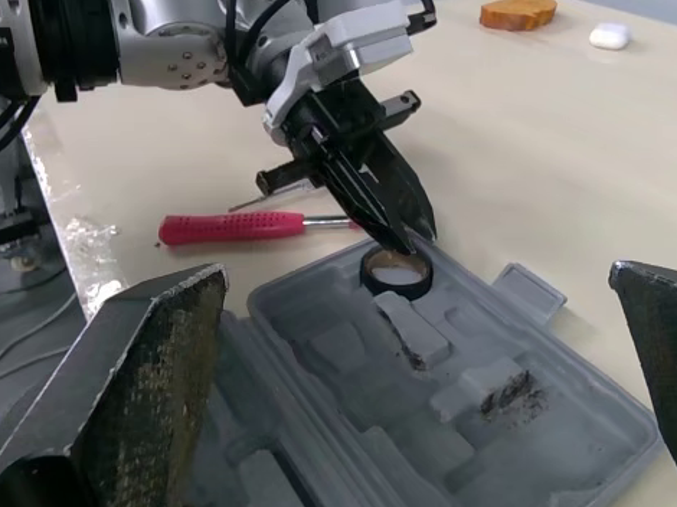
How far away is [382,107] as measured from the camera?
334mm

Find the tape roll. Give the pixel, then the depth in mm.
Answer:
(396, 272), 342 mm

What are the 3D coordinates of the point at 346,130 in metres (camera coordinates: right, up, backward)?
(0.004, 0.070, -0.318)

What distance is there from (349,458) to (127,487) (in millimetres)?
195

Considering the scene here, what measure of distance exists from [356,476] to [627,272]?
0.579ft

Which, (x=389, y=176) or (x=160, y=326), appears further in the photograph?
(x=389, y=176)

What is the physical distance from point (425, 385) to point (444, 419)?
22mm

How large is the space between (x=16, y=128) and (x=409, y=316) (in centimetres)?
25.6

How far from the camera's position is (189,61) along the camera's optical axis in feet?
1.114

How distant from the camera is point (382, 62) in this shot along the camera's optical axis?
0.286 m

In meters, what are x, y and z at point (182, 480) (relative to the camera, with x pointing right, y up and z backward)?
(-0.022, -0.032, -0.080)

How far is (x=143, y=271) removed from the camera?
0.385 metres

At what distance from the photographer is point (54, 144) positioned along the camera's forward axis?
0.553 metres

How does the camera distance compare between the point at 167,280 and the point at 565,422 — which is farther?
the point at 565,422

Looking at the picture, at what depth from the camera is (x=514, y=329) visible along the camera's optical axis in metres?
0.304

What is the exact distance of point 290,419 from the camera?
267 mm

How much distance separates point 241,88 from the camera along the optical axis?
35.7 centimetres
